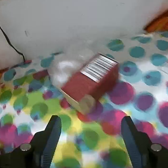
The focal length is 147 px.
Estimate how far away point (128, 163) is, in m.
0.113
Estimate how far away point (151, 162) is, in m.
0.067
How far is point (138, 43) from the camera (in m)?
0.210
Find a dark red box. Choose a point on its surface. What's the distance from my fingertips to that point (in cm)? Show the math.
Where the fingertips would meet: pixel (91, 119), depth ≈ 12.9 cm
Dark red box: pixel (90, 81), depth ≈ 14.3 cm
Forward = object depth − fingertip depth = 14.3 − 12.9 = 1.4 cm
Right of the fingertips ≈ -0.1 cm
Down from the fingertips ≈ -3.4 cm
Distance = √(forward² + right² + down²) = √(1.4² + (-0.1)² + (-3.4)²) = 3.7 cm
